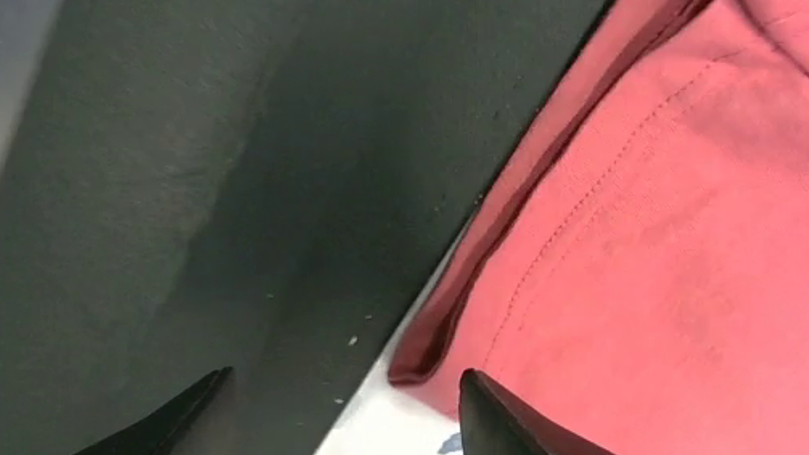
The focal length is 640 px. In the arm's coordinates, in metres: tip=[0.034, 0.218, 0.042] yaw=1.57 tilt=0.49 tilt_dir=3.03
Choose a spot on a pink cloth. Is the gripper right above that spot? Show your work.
Pink cloth: at (663, 299)
Spot straight below the gripper: (340, 331)
Gap right in the picture ≈ 0.094 m
Gap up in the picture ≈ 0.007 m
Picture right, in the arm's axes = (cos(yaw), sin(yaw)) = (cos(1.57), sin(1.57)) = (0.001, 1.000)
Picture up, in the arm's axes = (-sin(yaw), cos(yaw)) = (-1.000, 0.001)
Move = gap right × picture right + gap up × picture up = 0.094 × (0.001, 1.000) + 0.007 × (-1.000, 0.001) = (-0.007, 0.094) m
Target = tip + move = (0.034, 0.218) + (-0.007, 0.094) = (0.027, 0.312) m
Length of the move = √((-0.007)² + 0.094²) = 0.094 m
Lined up (within 0.02 m)? 0.094 ≥ 0.02, so no
